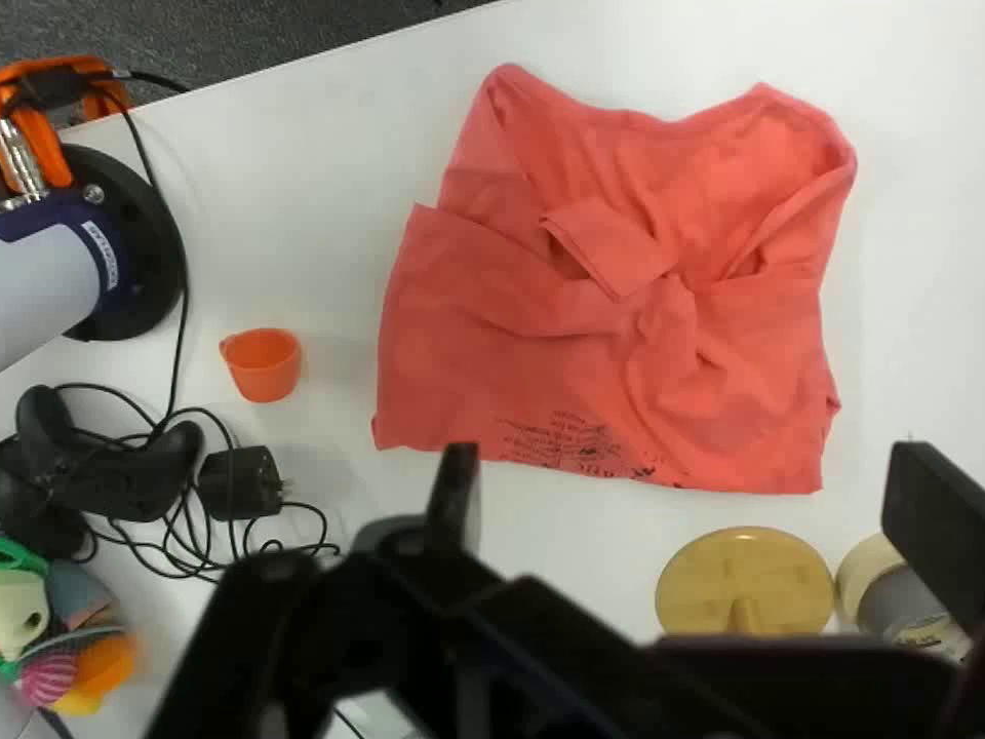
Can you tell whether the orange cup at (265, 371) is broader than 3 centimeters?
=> Yes
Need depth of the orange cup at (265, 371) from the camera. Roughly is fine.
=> 0.60 meters
